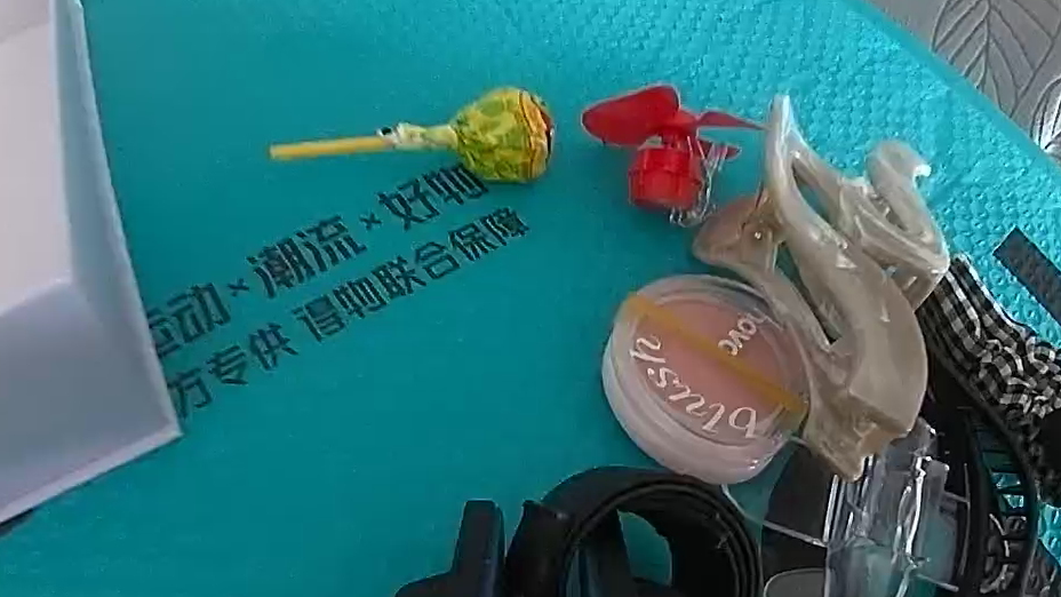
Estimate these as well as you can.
If the black tape roll were pushed sideways toward the image's nearest edge, would it go right or left?
right
If this photo were flipped horizontally, which side would the black tape roll be on, right or left?
left
